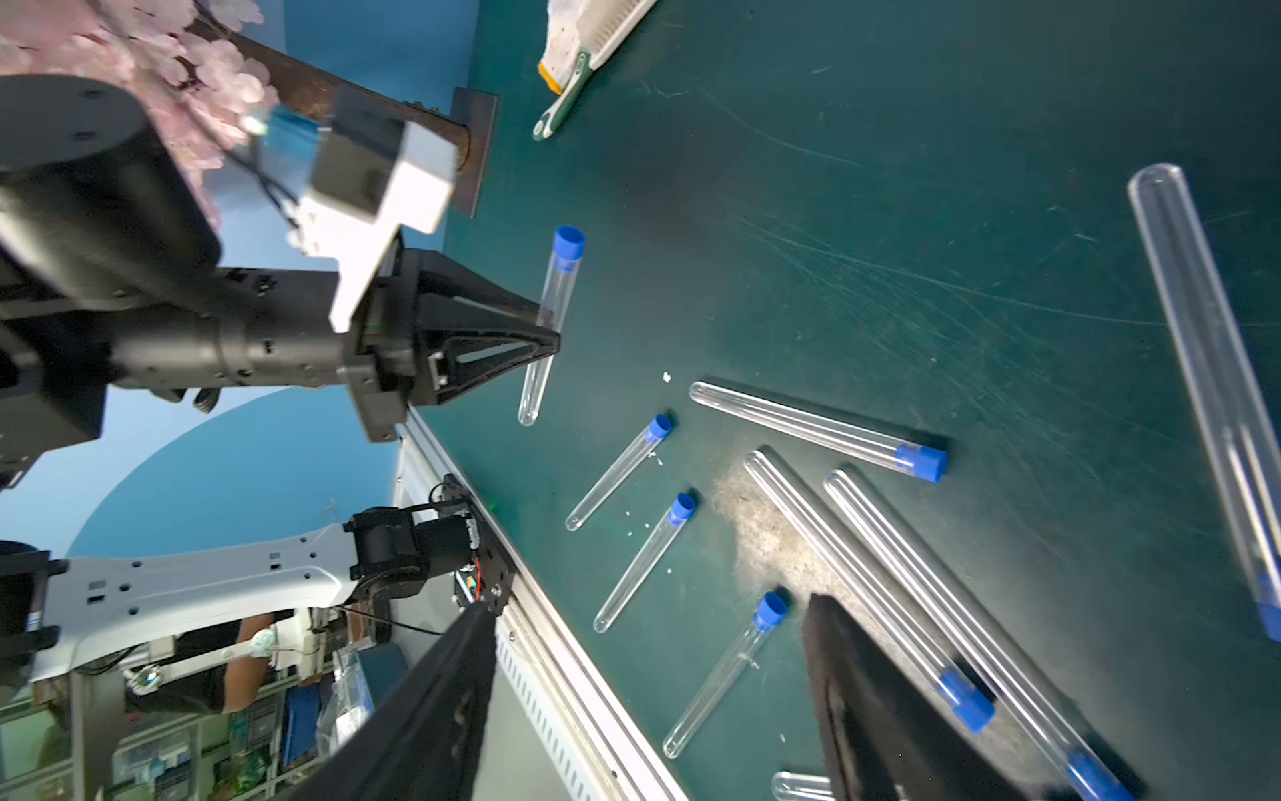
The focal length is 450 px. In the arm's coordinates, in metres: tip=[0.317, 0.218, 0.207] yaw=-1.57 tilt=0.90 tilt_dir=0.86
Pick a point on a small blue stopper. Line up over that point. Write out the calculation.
Small blue stopper: at (927, 460)
Going straight down, the gripper lands at: (903, 498)
Error right in the image ≈ 0.014 m
Error up in the image ≈ 0.021 m
Image right, in the arm's axes = (cos(yaw), sin(yaw)) = (cos(-1.57), sin(-1.57)) = (0.001, -1.000)
Image up, in the arm's axes = (-sin(yaw), cos(yaw)) = (1.000, 0.001)
Move = error right × image right + error up × image up = 0.014 × (0.001, -1.000) + 0.021 × (1.000, 0.001) = (0.021, -0.014) m
Target = tip + move = (0.317, 0.218) + (0.021, -0.014) = (0.338, 0.204) m
Length of the move = √(0.021² + (-0.014)²) = 0.025 m
Lined up before moving (within 0.02 m)? 0.025 ≥ 0.02, so no
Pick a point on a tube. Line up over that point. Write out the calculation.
Tube: at (673, 518)
Going straight down, the gripper lands at: (903, 498)
Error right in the image ≈ -0.151 m
Error up in the image ≈ -0.032 m
Image right, in the arm's axes = (cos(yaw), sin(yaw)) = (cos(-1.57), sin(-1.57)) = (0.001, -1.000)
Image up, in the arm's axes = (-sin(yaw), cos(yaw)) = (1.000, 0.001)
Move = error right × image right + error up × image up = -0.151 × (0.001, -1.000) + (-0.032) × (1.000, 0.001) = (-0.032, 0.151) m
Target = tip + move = (0.317, 0.218) + (-0.032, 0.151) = (0.285, 0.369) m
Length of the move = √((-0.032)² + 0.151²) = 0.154 m
Lined up before moving (within 0.02 m)? 0.154 ≥ 0.02, so no
